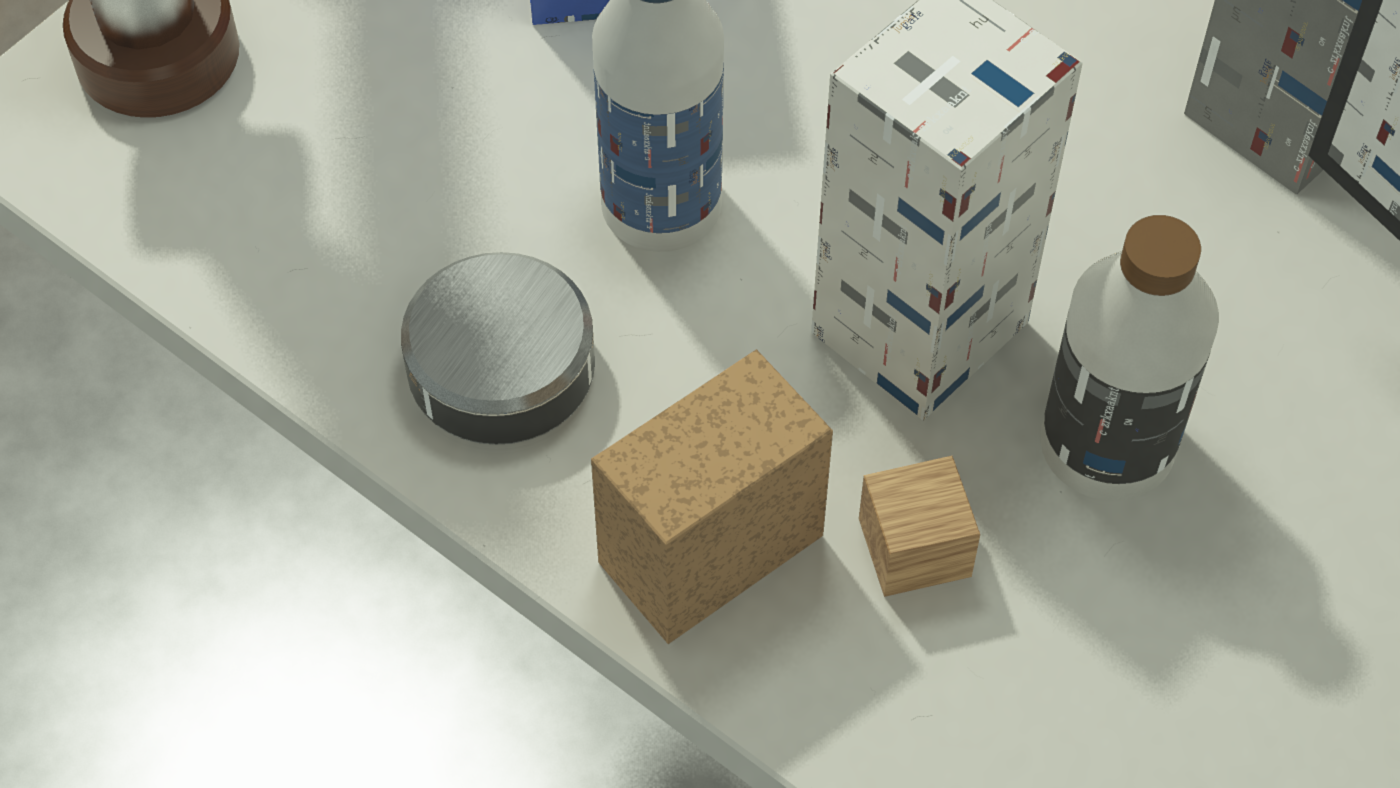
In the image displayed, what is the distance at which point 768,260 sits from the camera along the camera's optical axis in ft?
3.784

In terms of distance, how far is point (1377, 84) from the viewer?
973 millimetres

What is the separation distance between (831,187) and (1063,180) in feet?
0.622

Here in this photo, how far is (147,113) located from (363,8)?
12.1 cm

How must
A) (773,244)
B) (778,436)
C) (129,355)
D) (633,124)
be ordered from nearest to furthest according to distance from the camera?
1. (778,436)
2. (633,124)
3. (773,244)
4. (129,355)

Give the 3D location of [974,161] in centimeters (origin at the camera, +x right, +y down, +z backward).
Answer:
(10.6, -8.9, -95.2)

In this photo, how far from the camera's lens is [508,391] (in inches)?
42.30

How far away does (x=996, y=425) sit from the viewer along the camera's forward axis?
3.631ft

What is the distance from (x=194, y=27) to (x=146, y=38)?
0.081 ft

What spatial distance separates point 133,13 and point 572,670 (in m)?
0.929

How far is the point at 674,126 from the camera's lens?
1.076 m

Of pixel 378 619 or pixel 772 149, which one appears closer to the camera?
pixel 772 149

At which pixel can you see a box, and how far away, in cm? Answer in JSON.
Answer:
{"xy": [938, 193], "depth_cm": 97.1}

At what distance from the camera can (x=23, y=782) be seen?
1.926m

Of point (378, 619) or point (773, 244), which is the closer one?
point (773, 244)

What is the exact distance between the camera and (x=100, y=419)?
6.883 feet

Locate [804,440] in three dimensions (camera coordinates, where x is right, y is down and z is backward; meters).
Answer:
(0.042, 0.019, -0.997)

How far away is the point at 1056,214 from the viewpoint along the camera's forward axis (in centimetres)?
116.7
